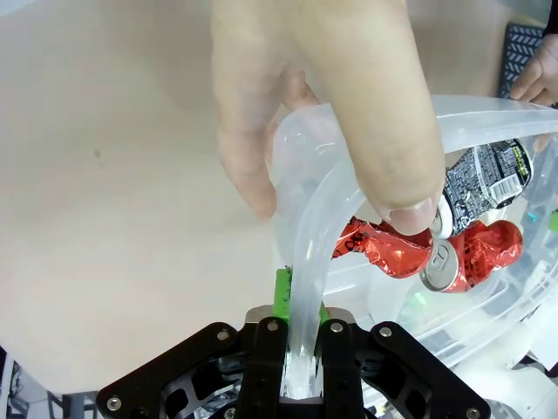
Out of the surface at (71, 386) and the surface at (127, 252), the one further from the camera is the surface at (71, 386).
Relative to the surface at (36, 276), the surface at (96, 355) is further back by 4.2 in.
The depth at the surface at (146, 244) is 14.0 in.
Seen from the camera, the surface at (187, 35) lies at a depth of 10.0 in.
The 3D distance between the surface at (96, 355) and the surface at (127, 252) comes to 9.2 in.
Relative to the camera, the surface at (161, 168) sits at a depth of 12.4 in.
The surface at (36, 276) and the surface at (161, 168) are 9.1 in apart.
